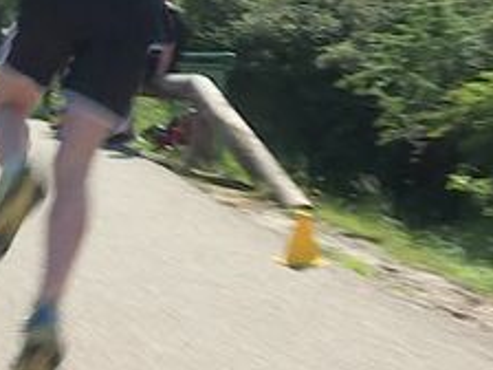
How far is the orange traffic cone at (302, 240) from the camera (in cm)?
586.7
